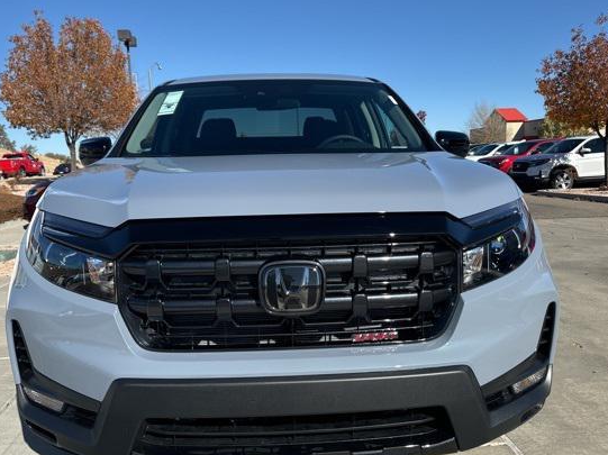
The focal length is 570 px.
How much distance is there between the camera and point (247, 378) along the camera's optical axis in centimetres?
181

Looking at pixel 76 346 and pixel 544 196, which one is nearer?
pixel 76 346

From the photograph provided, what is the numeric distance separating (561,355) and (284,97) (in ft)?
8.36

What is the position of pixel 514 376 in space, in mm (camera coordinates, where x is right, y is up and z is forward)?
(742, -529, 2044)

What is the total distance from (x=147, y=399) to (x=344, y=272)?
75cm

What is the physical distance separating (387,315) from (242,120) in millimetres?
1860

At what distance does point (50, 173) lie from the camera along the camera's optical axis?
5327 centimetres

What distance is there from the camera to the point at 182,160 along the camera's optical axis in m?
2.69

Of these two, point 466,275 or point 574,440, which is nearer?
point 466,275

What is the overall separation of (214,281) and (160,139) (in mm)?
1677

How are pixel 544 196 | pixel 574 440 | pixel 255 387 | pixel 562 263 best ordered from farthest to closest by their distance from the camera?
pixel 544 196, pixel 562 263, pixel 574 440, pixel 255 387

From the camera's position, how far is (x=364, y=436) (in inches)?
74.9

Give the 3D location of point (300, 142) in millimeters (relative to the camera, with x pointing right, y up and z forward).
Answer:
(-20, 476, 3183)

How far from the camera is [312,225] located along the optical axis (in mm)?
1886

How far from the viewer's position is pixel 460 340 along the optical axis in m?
1.92

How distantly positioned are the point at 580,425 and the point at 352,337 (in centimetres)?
175

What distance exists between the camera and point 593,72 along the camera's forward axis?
58.2ft

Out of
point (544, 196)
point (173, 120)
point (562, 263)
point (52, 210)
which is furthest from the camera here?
point (544, 196)

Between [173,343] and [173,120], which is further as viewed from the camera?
[173,120]

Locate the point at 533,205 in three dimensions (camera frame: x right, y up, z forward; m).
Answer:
(5.94, 0.58, 15.03)

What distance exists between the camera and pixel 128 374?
180cm

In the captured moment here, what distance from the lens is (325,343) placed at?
1916 mm

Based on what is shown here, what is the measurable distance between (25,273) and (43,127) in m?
24.0
